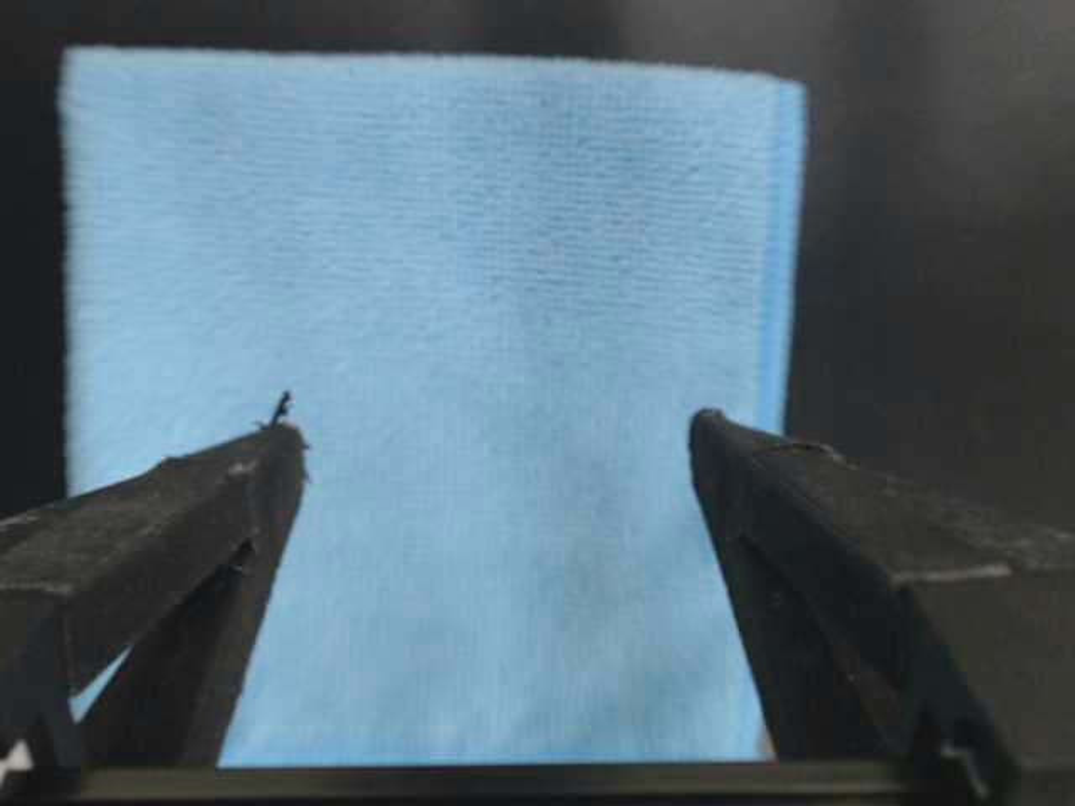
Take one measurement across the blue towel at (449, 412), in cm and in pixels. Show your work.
Physical span ≈ 15.1 cm
Edges: (68, 404), (782, 419)
Apparent span = √((782 − 68)² + (419 − 404)²) = 714 px
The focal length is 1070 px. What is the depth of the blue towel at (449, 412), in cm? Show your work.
Distance = focal length × physical span / apparent span = 1070 × 15.1 / 714 = 22.6 cm
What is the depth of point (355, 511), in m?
0.23
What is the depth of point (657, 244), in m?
0.22
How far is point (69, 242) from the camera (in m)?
0.22
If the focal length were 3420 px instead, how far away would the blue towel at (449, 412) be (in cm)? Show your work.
Distance = focal length × physical span / apparent span = 3420 × 15.1 / 714 = 72.3 cm
